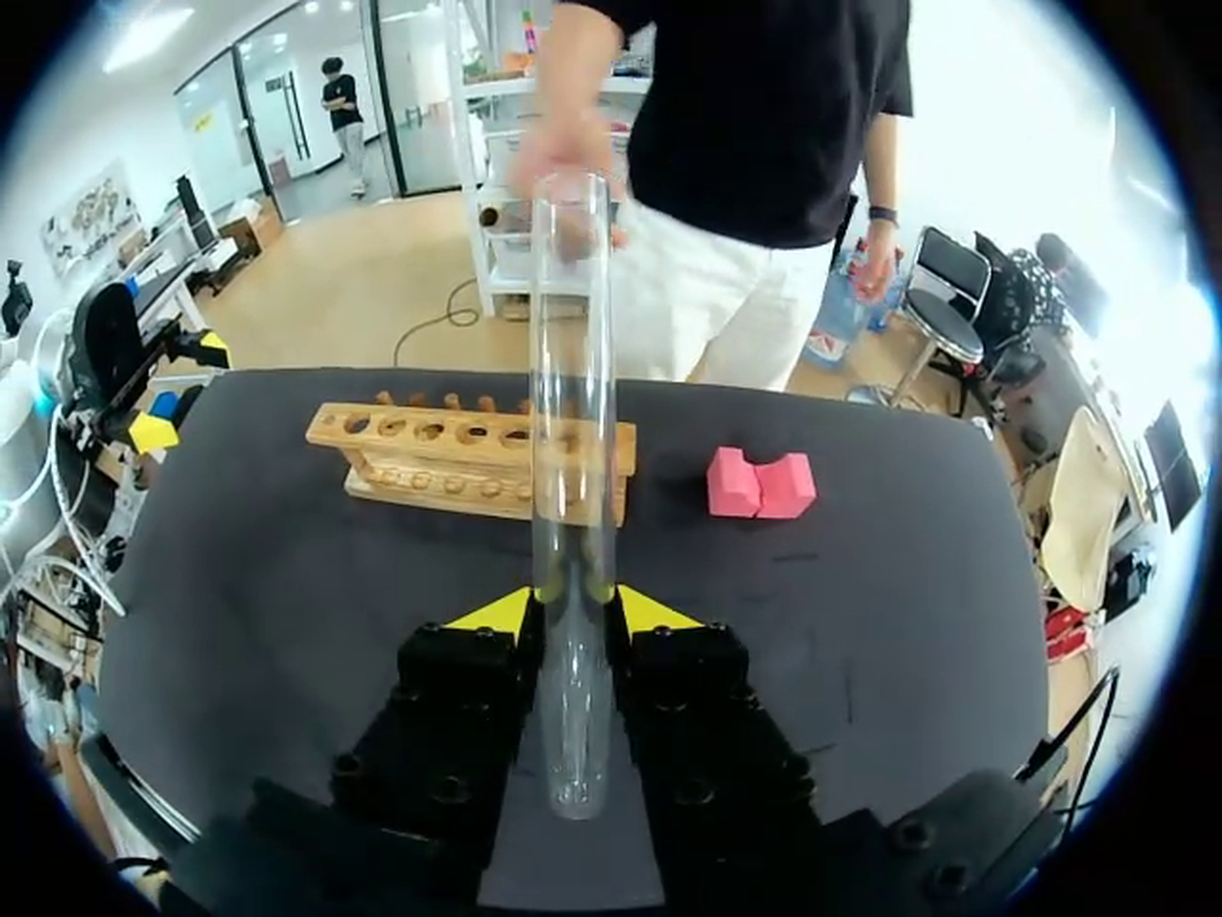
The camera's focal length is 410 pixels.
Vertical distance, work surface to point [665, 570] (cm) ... 0
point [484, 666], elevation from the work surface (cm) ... 21
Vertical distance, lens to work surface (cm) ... 29
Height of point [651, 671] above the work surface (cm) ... 21
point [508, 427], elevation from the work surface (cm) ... 8
